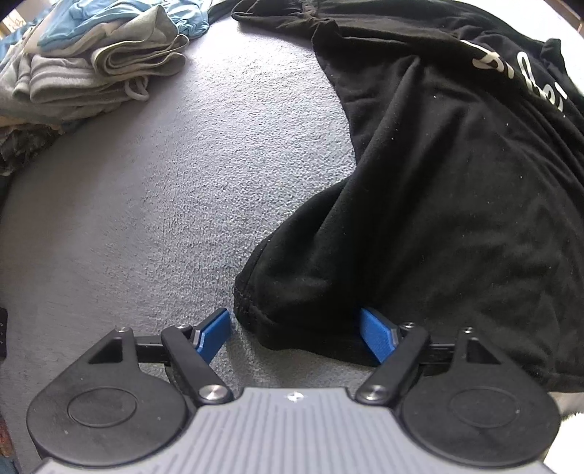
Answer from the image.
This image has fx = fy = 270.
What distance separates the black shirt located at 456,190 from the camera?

Maybe 0.151 m.

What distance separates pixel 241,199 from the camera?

Maybe 0.174 m.

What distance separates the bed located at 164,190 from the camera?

Maybe 0.189 m.

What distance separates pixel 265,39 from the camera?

Maybe 0.233 m.

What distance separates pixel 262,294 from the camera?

Maybe 0.142 m.

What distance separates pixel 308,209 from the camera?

Maybe 0.157 m.

